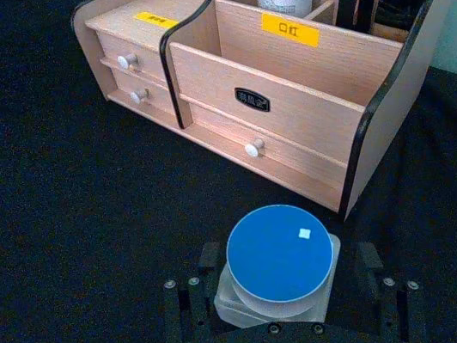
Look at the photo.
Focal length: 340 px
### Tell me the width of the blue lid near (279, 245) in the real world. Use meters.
Approximately 0.051 m.

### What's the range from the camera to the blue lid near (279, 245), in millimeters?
Approximately 167 mm.

